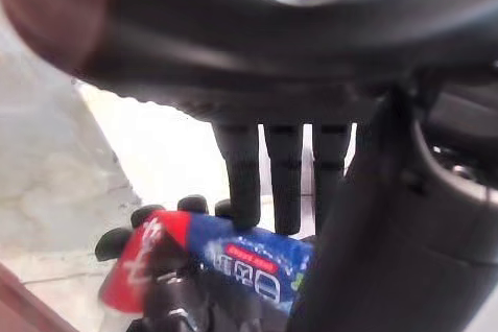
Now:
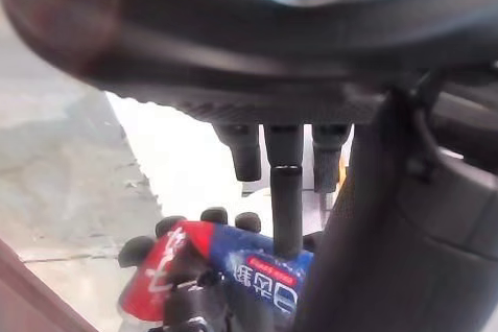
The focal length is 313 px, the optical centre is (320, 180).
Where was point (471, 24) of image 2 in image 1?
on the gripper
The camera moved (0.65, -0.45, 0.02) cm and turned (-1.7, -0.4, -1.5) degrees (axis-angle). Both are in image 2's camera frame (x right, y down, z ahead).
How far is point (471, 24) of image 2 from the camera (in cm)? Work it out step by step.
Match in image 1: it moves with the camera, so can't triangulate
Estimated depth ~ 4.8 cm
